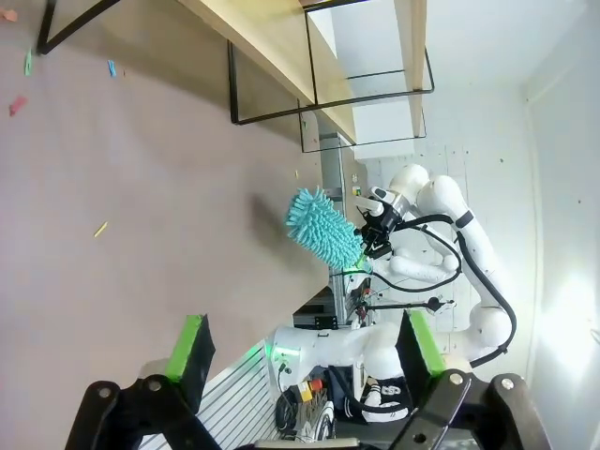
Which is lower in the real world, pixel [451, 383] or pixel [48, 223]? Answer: pixel [48, 223]
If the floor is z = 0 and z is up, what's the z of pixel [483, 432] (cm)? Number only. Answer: 32.8
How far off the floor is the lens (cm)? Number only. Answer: 30.4
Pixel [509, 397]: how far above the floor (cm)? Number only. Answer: 33.3
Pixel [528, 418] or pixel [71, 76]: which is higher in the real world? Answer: pixel [528, 418]
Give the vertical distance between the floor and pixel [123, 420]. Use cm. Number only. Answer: 22.2
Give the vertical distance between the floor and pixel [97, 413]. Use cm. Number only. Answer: 22.1
